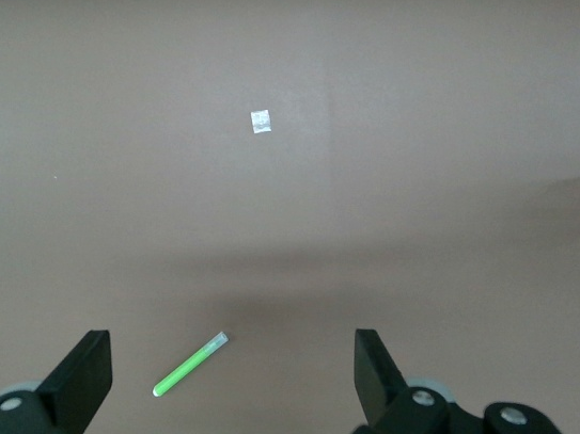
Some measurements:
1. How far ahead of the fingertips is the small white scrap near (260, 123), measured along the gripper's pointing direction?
Approximately 0.414 metres.
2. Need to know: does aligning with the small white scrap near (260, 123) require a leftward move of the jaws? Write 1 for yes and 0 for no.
0
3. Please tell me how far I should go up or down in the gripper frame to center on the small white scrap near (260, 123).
Up 0.108 metres.
